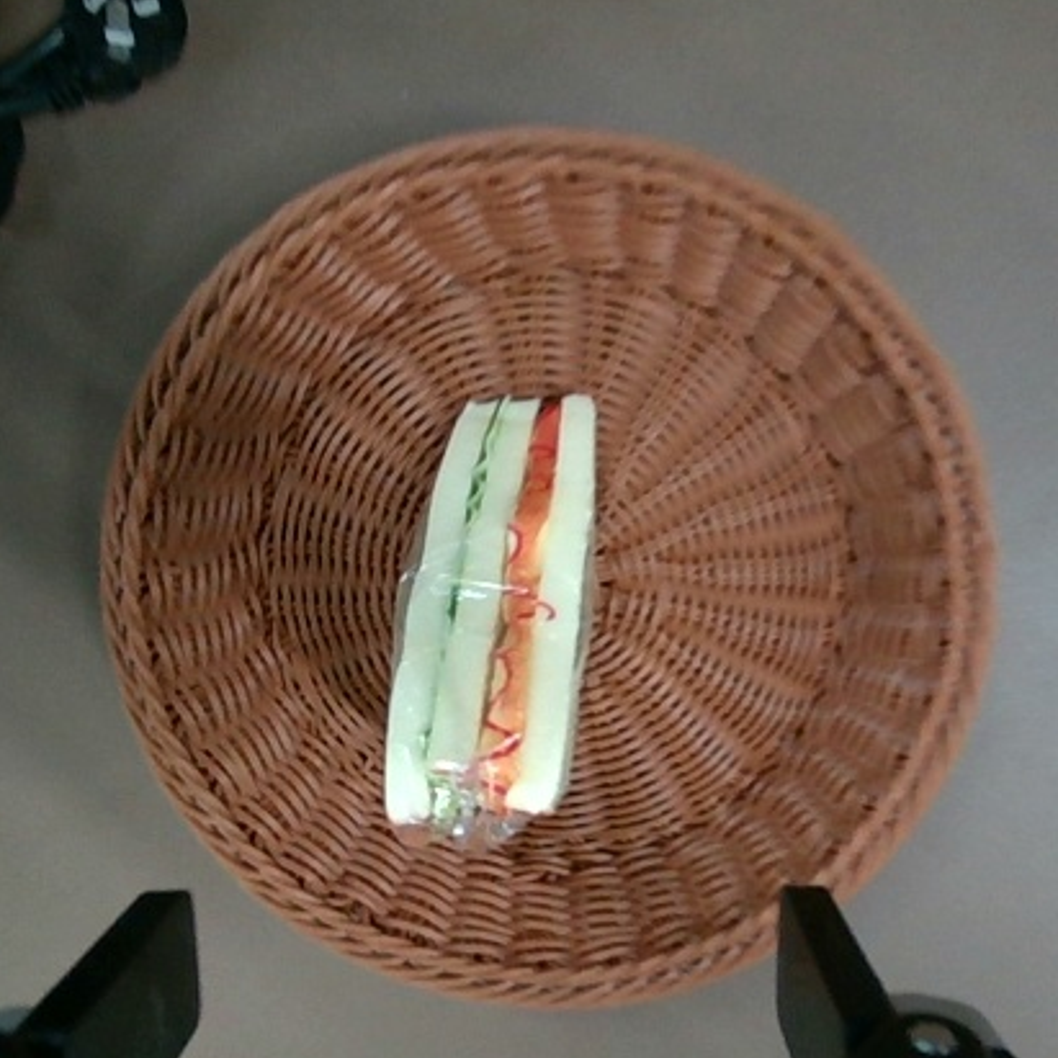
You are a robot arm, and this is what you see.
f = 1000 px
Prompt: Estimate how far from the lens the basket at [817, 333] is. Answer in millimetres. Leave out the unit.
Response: 331

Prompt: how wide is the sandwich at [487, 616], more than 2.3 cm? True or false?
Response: true

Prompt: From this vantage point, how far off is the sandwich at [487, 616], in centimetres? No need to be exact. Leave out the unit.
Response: 29

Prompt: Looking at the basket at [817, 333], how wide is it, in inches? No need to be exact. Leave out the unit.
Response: 11

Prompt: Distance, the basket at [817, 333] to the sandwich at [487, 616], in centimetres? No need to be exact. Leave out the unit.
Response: 15

